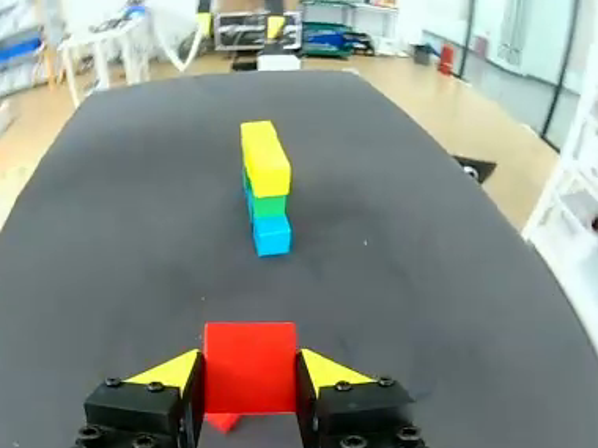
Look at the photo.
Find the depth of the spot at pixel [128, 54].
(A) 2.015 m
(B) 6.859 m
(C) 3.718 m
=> A
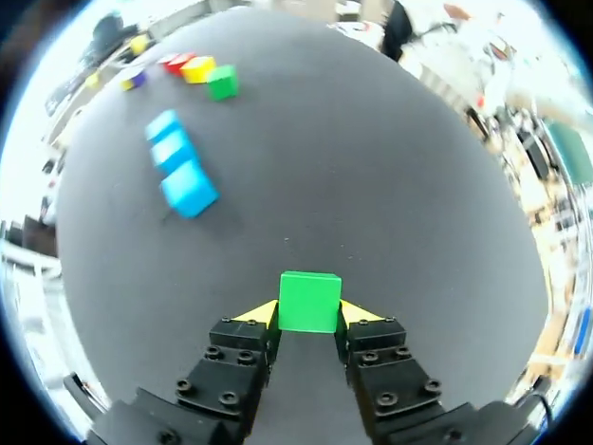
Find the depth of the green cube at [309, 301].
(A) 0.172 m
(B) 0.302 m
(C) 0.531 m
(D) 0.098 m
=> D
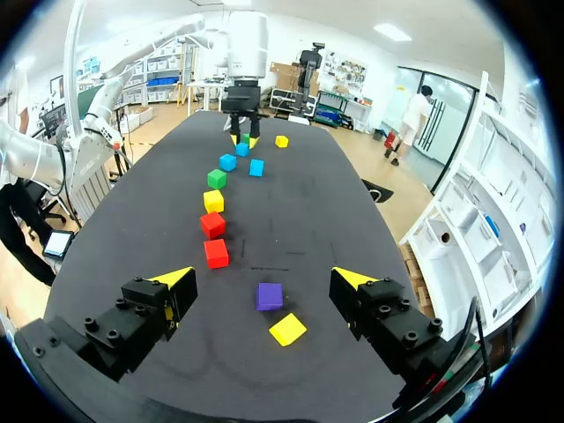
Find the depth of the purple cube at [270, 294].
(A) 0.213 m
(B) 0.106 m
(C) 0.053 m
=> A
